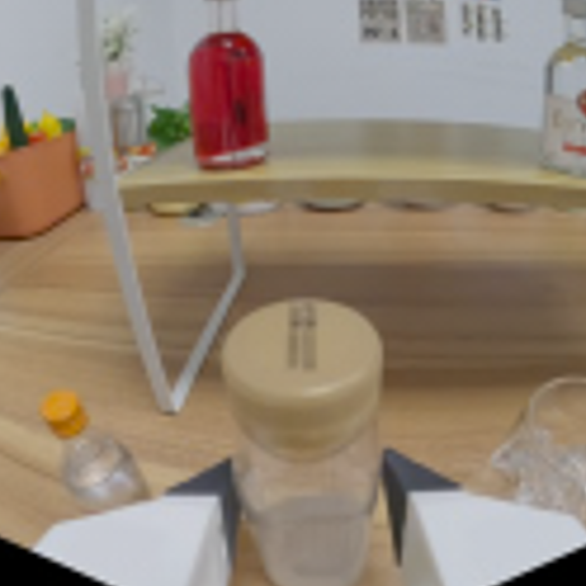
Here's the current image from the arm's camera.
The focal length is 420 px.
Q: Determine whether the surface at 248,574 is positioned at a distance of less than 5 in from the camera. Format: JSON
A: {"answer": false}
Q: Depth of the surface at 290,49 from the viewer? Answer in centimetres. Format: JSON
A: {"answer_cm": 171.0}
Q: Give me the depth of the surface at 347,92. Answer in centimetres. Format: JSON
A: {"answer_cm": 178.5}
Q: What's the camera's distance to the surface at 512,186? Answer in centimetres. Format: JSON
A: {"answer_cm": 16.0}
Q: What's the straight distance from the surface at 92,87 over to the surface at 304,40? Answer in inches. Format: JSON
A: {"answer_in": 73.8}
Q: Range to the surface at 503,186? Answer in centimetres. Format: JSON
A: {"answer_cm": 16.1}
